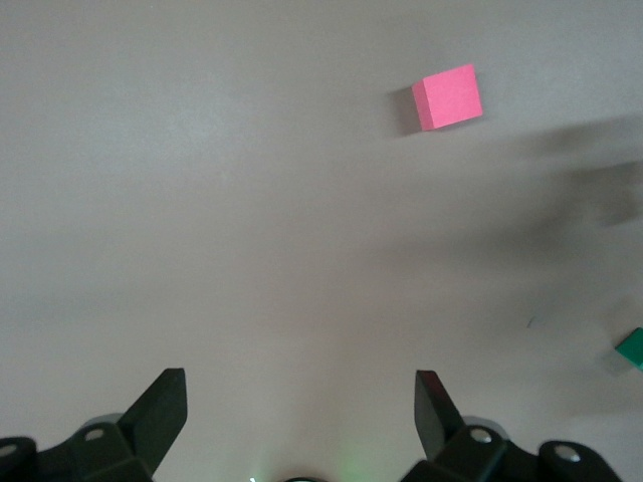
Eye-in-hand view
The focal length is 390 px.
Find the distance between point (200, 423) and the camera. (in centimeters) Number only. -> 63.3
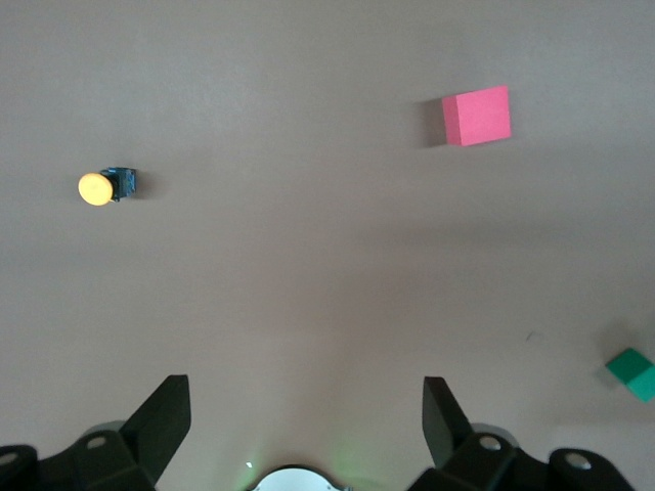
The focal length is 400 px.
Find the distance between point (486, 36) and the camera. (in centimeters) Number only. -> 48.6
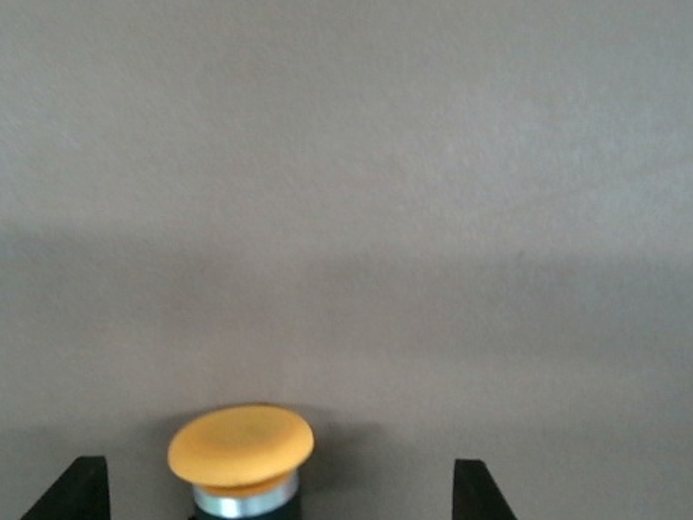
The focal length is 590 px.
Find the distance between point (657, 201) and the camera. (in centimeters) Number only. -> 18.1
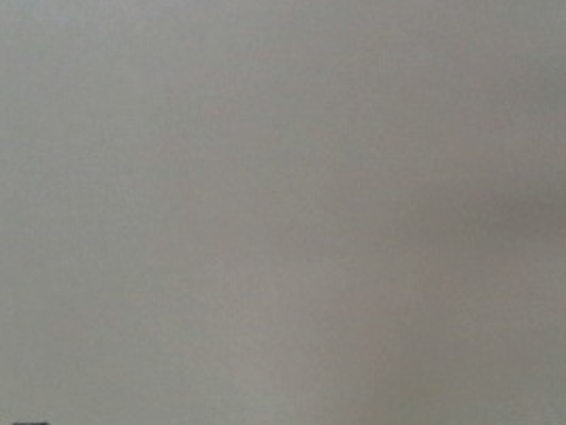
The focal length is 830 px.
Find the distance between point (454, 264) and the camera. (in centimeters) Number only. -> 63.2
